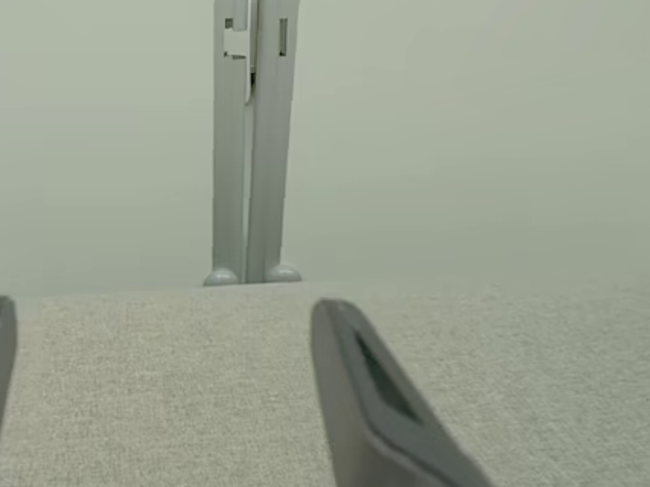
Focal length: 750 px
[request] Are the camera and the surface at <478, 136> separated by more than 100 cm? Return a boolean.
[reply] False
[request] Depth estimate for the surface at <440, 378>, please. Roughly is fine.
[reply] 40 cm.
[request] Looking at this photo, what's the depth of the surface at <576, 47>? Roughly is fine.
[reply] 84 cm.
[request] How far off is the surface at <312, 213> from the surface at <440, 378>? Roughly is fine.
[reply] 45 cm.
